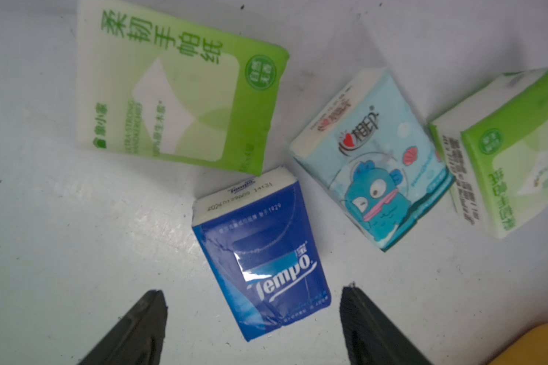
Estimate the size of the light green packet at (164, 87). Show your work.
Actual size: about 7.0 cm
Edge pixels: (77, 67), (272, 113)
Apparent size = sqrt((272 - 77)^2 + (113 - 67)^2) = 200 px
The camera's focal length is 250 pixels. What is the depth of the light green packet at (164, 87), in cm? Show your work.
Depth = focal length * actual size / apparent size = 250 * 7.0 / 200 = 8.8 cm
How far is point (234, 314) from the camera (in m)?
0.123
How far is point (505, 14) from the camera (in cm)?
13.0
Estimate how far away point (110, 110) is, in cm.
8.8
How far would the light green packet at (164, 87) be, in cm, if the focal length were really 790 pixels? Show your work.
Depth = focal length * actual size / apparent size = 790 * 7.0 / 200 = 27.6 cm
